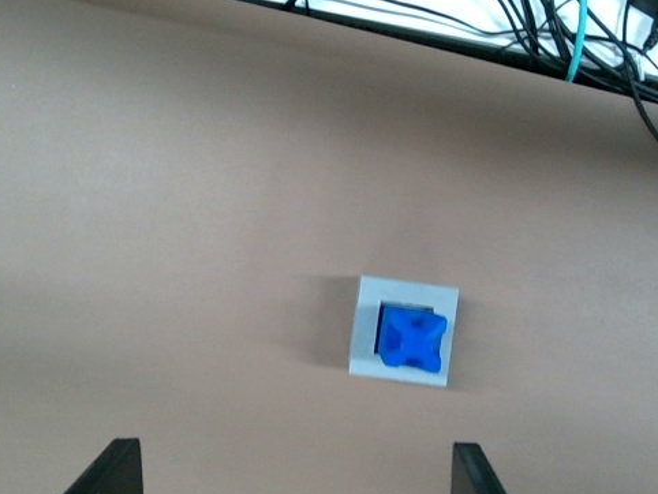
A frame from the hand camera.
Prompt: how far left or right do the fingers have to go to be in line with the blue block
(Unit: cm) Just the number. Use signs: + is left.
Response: -7.0

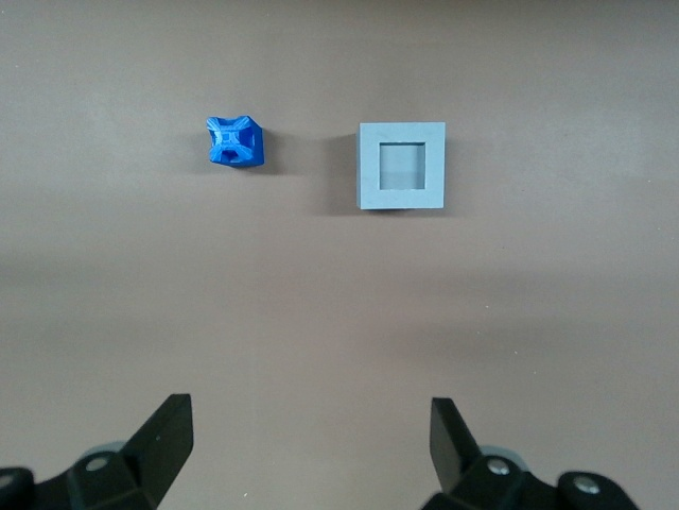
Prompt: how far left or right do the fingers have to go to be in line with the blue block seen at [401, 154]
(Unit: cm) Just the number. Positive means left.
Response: -7.0

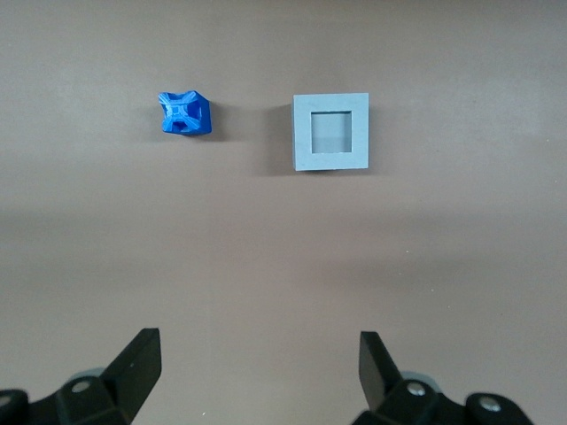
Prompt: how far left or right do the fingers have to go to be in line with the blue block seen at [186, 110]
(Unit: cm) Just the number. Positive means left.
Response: 10.9

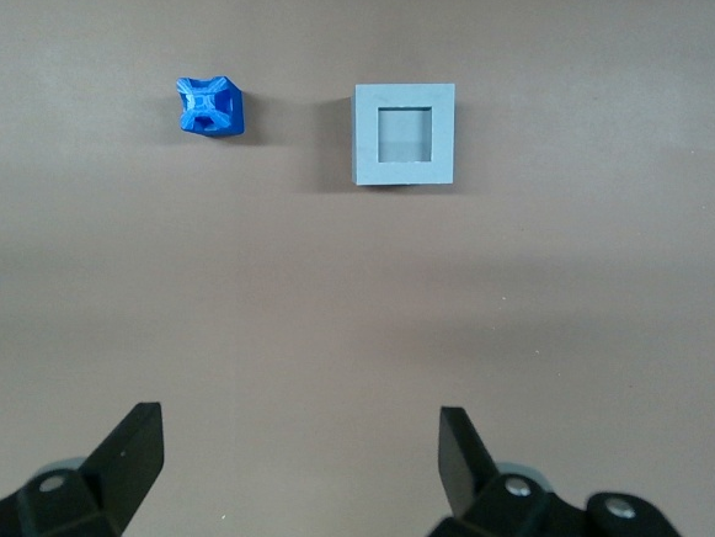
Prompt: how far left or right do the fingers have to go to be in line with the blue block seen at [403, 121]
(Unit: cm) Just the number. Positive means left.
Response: -6.7

